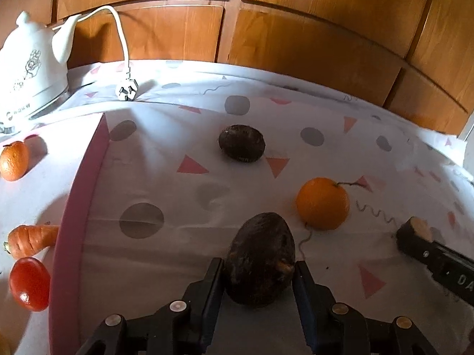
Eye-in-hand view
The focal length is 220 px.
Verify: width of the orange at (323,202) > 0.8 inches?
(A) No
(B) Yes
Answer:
B
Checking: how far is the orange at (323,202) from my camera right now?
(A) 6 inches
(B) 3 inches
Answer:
A
